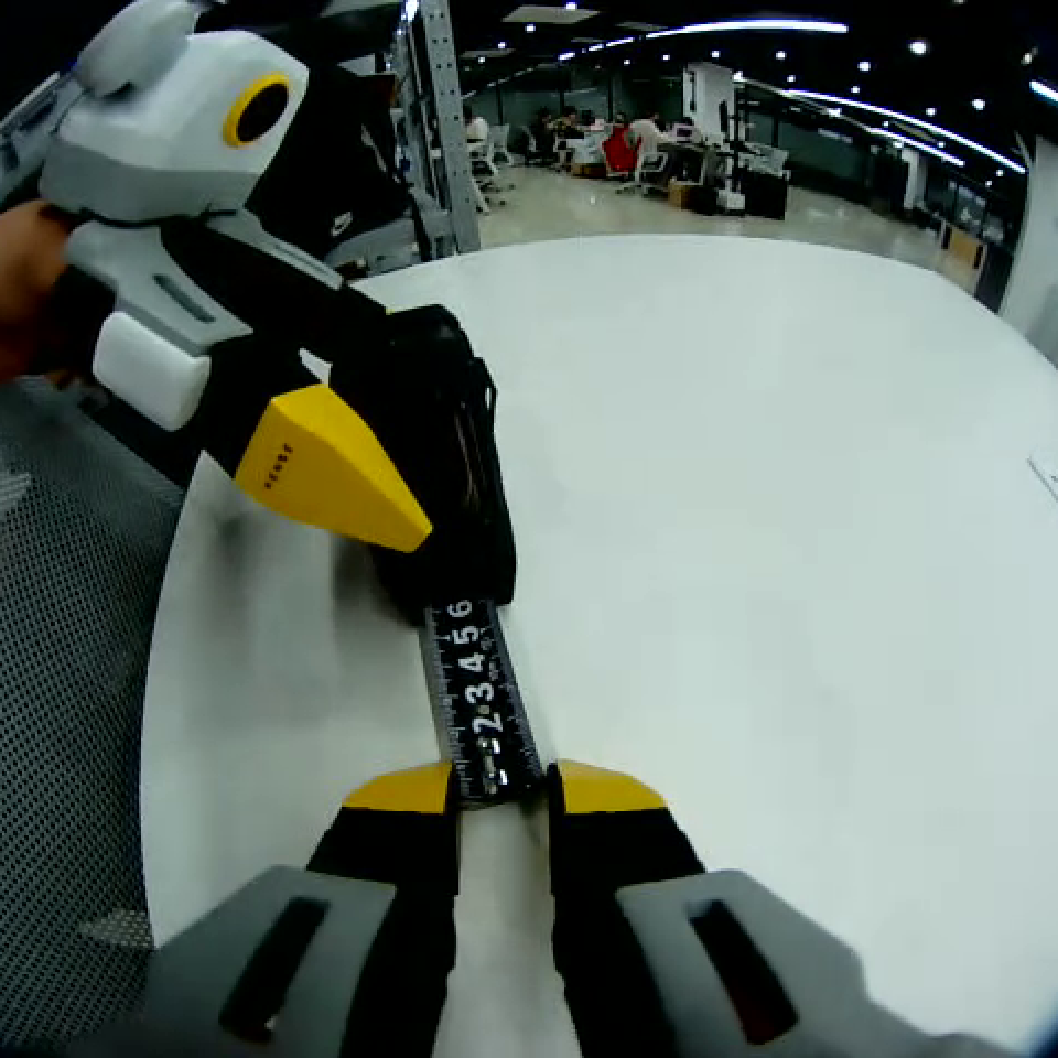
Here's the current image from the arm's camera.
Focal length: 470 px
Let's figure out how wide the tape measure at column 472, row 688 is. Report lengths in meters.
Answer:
Approximately 0.024 meters.
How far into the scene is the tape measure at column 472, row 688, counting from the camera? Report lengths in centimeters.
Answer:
Maybe 12.6 centimeters.
